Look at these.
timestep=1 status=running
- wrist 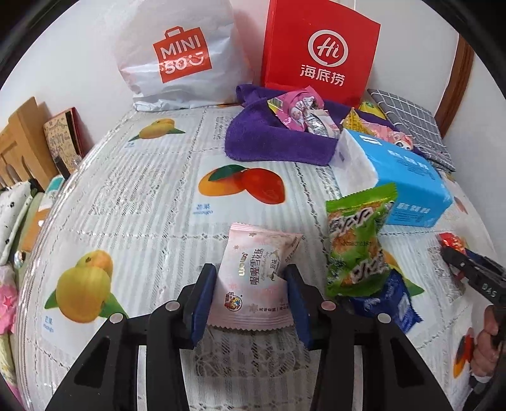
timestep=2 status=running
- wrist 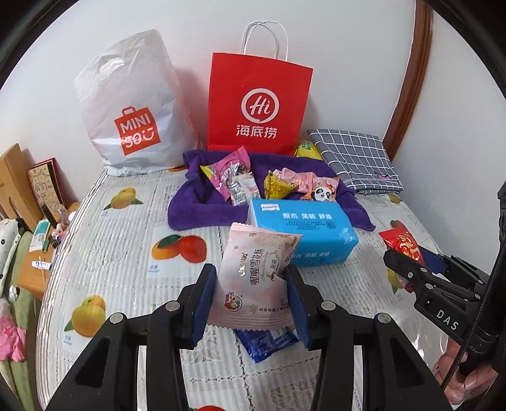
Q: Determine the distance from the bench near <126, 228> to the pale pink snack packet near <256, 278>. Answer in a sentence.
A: Measured point to point, the bench near <126, 228> and the pale pink snack packet near <256, 278> are 0.273 m apart.
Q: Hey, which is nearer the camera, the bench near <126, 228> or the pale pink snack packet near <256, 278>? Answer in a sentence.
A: The bench near <126, 228> and the pale pink snack packet near <256, 278> differ in depth, and the closer of them is the pale pink snack packet.
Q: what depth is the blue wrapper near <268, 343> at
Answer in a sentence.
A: As far as I can tell, the blue wrapper near <268, 343> is 0.170 m from the camera.
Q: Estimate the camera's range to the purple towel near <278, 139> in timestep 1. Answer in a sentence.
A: The purple towel near <278, 139> in timestep 1 is at a depth of 0.196 m.
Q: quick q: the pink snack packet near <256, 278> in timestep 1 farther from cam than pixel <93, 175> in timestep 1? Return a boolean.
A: false
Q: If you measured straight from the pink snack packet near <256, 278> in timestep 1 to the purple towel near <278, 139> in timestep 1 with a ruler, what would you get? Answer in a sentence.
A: Between the pink snack packet near <256, 278> in timestep 1 and the purple towel near <278, 139> in timestep 1, the distance is 0.151 m.
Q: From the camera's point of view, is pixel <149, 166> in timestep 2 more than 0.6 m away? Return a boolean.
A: false
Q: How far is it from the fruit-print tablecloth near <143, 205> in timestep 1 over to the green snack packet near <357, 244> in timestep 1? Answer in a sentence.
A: The vector from the fruit-print tablecloth near <143, 205> in timestep 1 to the green snack packet near <357, 244> in timestep 1 has a length of 0.174 m.
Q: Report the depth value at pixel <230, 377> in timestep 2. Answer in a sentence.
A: The range from the camera to pixel <230, 377> in timestep 2 is 0.153 m.
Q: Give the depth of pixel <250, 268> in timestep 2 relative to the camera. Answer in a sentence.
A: Pixel <250, 268> in timestep 2 lies at roughly 0.109 m from the camera.
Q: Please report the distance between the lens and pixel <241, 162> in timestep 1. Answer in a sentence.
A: The picture puts pixel <241, 162> in timestep 1 at a depth of 0.205 m.
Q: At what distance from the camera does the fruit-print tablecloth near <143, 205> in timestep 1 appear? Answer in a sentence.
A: The distance between the lens and the fruit-print tablecloth near <143, 205> in timestep 1 is 0.157 m.
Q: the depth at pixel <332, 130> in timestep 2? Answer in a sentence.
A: As far as I can tell, pixel <332, 130> in timestep 2 is 0.530 m from the camera.
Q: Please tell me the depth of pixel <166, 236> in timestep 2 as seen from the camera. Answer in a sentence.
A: The z-distance from the camera to pixel <166, 236> in timestep 2 is 0.280 m.
